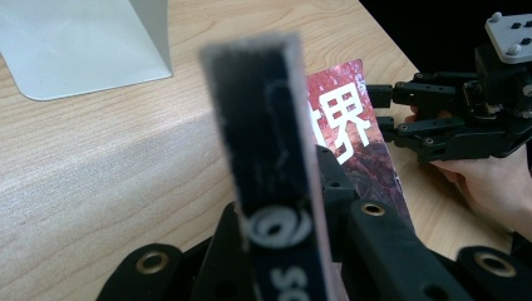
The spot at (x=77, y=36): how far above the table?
0.0 centimetres
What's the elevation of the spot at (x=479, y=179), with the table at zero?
4.9 centimetres
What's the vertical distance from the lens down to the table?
16.2 centimetres
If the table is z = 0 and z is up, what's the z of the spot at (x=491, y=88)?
10.2 centimetres
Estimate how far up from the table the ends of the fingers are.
7.4 centimetres
